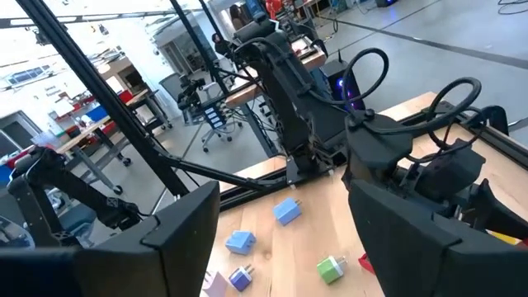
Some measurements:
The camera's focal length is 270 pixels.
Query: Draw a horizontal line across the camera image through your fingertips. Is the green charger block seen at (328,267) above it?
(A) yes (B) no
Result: B
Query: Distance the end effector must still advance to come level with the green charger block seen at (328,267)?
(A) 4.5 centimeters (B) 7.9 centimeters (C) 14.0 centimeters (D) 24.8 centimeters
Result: D
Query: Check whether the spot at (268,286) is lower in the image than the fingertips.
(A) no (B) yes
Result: B
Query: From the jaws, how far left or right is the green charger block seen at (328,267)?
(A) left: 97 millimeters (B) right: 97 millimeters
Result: B
